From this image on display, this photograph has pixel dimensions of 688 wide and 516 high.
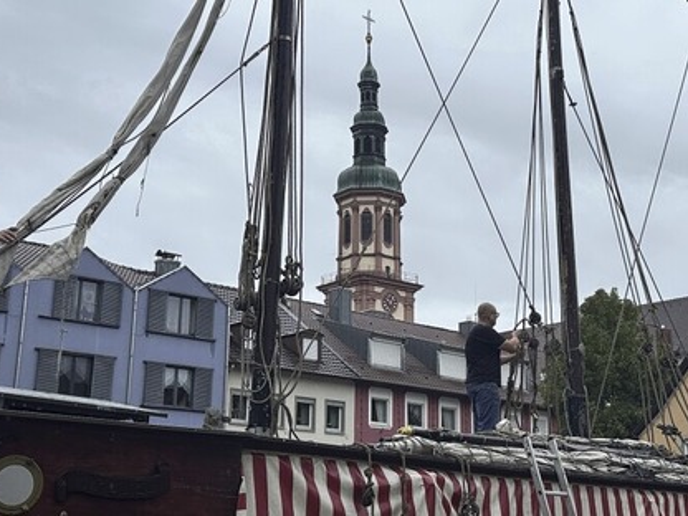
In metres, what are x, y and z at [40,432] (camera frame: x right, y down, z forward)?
(-1.40, 0.81, 5.11)

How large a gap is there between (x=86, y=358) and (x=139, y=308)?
86.2 inches

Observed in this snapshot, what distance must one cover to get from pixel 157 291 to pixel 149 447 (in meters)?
27.5

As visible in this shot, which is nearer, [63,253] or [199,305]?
[63,253]

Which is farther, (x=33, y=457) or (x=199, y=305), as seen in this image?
(x=199, y=305)

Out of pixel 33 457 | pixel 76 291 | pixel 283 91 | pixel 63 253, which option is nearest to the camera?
pixel 33 457

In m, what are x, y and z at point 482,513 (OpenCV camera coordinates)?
(0.84, 1.56, 6.67)

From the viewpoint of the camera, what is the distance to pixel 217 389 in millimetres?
32983

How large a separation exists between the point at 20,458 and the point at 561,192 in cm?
867

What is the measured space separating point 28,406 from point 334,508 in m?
1.72

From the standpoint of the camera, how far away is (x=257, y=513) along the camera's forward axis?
5685mm

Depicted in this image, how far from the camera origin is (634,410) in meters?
31.9

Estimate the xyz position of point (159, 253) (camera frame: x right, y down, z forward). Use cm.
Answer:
(-589, -13, 3519)

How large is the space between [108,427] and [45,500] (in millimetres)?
432

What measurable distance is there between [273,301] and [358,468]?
1361mm

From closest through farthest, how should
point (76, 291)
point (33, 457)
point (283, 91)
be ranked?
point (33, 457) → point (283, 91) → point (76, 291)

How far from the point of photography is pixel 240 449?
5.66 metres

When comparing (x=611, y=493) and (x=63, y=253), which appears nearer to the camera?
(x=63, y=253)

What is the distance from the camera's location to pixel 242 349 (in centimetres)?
694

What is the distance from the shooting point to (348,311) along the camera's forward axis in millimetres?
42947

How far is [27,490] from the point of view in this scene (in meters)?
5.04

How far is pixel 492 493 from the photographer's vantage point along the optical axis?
6776 mm

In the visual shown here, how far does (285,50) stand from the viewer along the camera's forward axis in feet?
24.9
